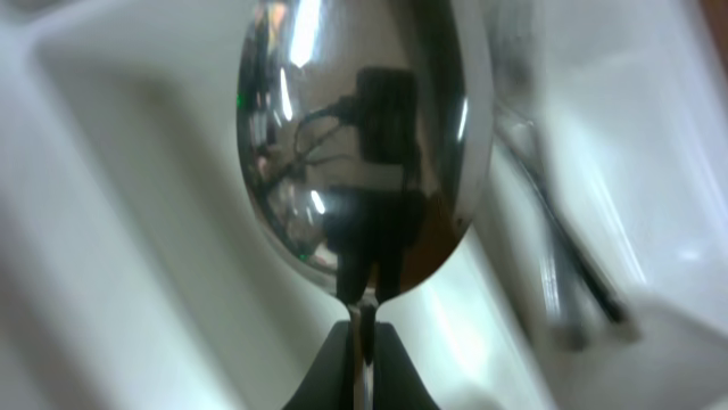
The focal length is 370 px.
When you look at this photo, can you tell me which of the two, pixel <114, 103> or pixel <526, 325>, is positioned farther away from the camera that took it?
Answer: Pixel <526, 325>.
Along the viewing direction, how far away is pixel <275, 344>?
Answer: ~7in.
Report the depth value at pixel <551, 343>.
Answer: ~7in.
